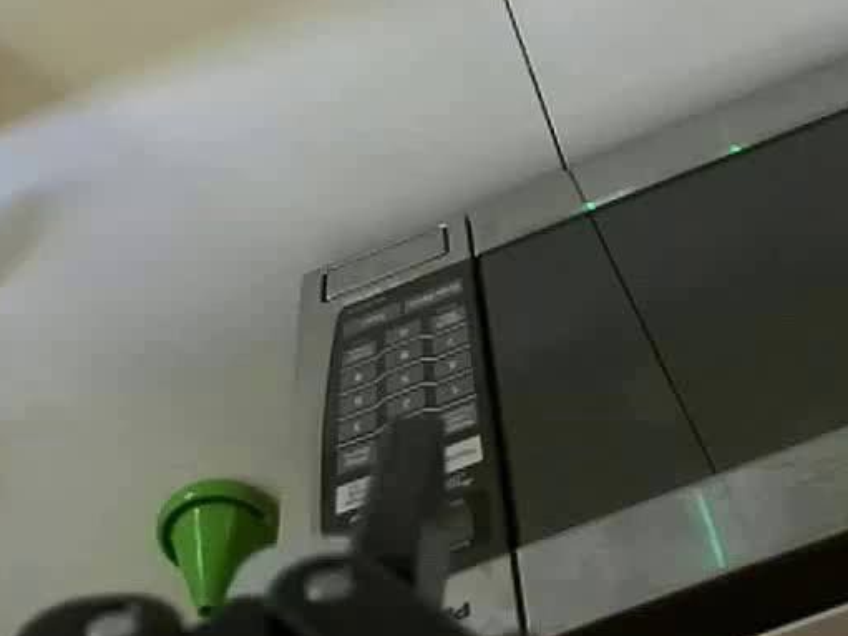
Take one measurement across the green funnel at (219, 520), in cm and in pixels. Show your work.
True span ≈ 6.4 cm
Endpoints: (179, 569), (249, 485)
Apparent span = √((249 - 179)² + (569 - 485)²) = 109 px
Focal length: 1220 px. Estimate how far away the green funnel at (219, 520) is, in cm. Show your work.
Distance = focal length × true span / apparent span = 1220 × 6.4 / 109 = 71.6 cm
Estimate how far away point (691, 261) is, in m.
0.503
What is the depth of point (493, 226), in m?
0.595
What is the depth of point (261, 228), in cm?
61.1
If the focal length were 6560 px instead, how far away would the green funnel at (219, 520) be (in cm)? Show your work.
Distance = focal length × true span / apparent span = 6560 × 6.4 / 109 = 385.2 cm
